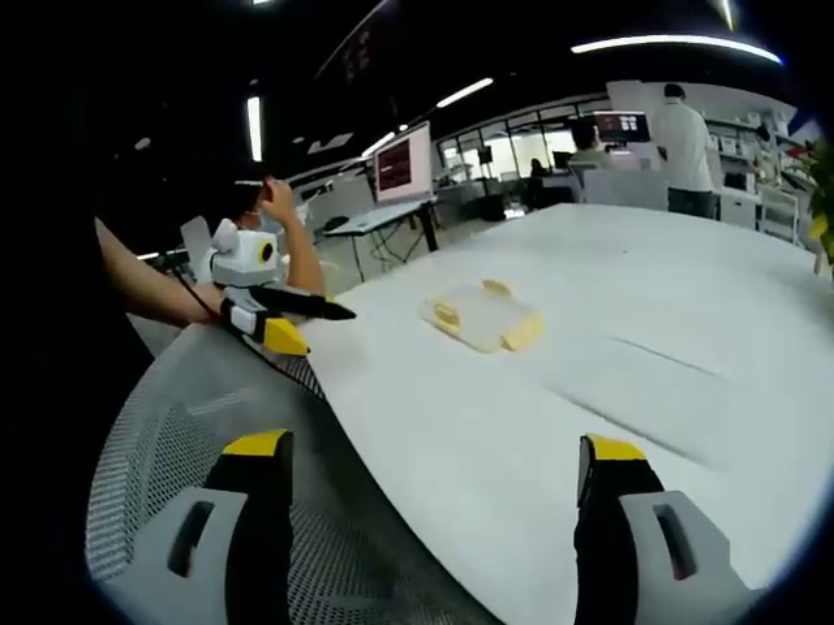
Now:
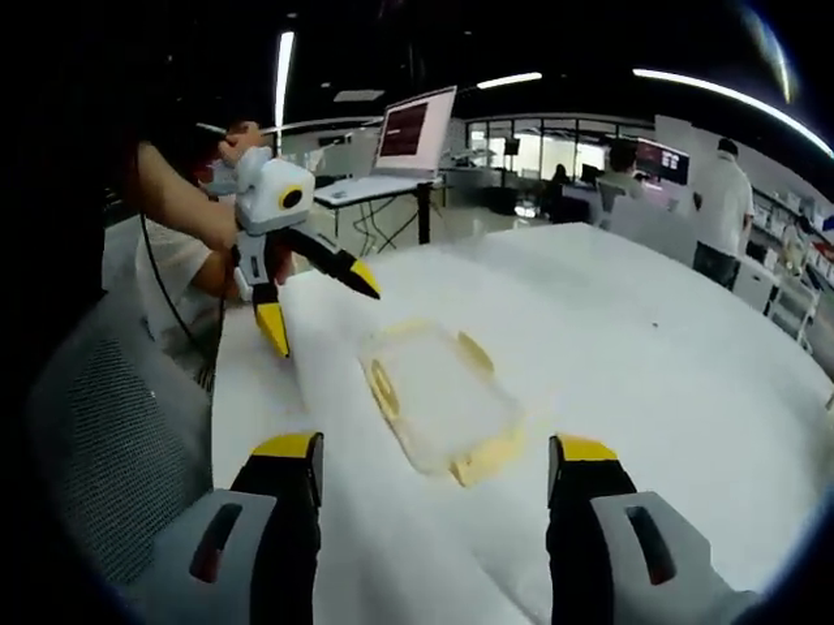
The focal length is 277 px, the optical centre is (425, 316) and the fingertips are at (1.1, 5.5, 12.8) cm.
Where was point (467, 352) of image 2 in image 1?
[491, 291]
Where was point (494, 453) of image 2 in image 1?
[526, 331]
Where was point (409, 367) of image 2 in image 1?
[459, 303]
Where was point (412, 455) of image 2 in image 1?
[475, 345]
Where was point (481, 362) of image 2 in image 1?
[502, 291]
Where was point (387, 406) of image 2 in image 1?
[451, 326]
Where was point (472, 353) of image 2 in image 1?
[495, 289]
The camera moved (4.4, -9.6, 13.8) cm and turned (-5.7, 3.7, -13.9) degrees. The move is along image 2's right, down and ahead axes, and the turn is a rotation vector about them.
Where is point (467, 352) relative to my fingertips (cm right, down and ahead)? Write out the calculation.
Same point in image 1: (491, 291)
Lens distortion: small
Corrected for the turn = (491, 291) rotated by (5.7, -3.7, 13.9) degrees = (480, 278)
Disparity in y = 278 - 352 = -74 px
Pixels from centre = 278 - 316 = -38 px
Depth = (focal length × move down - pixels from centre × move ahead) / disparity = (277 × (-9.6) - (-38) × 13.8) / (-74) = (-2659.2 - (-524.4)) / (-74) = -2134.8 / (-74) = 28.8 cm
Right of the camera = (x - centre x) × depth / focal length = (467 - 425) × 28.8 / 277 = 4.4 cm
Down from the camera = (y - centre y) × depth / focal length = (352 - 316) × 28.8 / 277 = 3.7 cm
Offset = (right, down, depth) - fingertips = (4.4, 3.7, 28.8) - (1.1, 5.5, 12.8) = (3.3, -1.8, 16.0) cm
If I closed now, would that point be between the fingertips? no
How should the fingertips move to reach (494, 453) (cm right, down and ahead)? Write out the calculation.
Same point in image 1: (526, 331)
Lens distortion: too large to triangulate
Depth by eye ≈ 19.6 cm
Right of the camera ≈ 5.4 cm
Down from the camera ≈ 10.9 cm
Offset = (right, down, depth) - fingertips = (5.4, 10.9, 19.6) - (1.1, 5.5, 12.8) = (4.3, 5.4, 6.8) cm
If I closed now, would that point be between the fingertips? no
